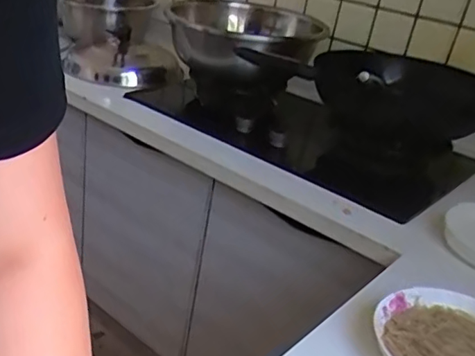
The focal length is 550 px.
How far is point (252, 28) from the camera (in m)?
1.169
